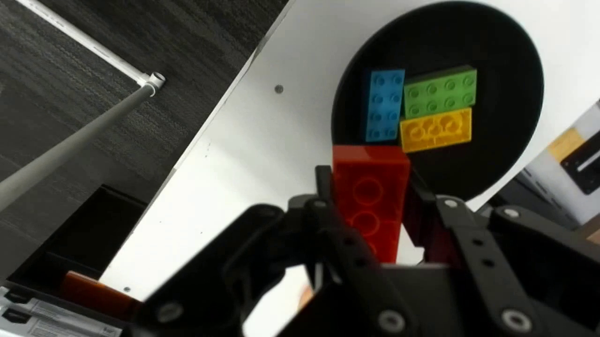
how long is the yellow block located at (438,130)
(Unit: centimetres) 6.3cm
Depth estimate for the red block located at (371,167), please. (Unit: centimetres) 14.7cm
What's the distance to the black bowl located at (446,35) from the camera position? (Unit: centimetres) 29.5cm
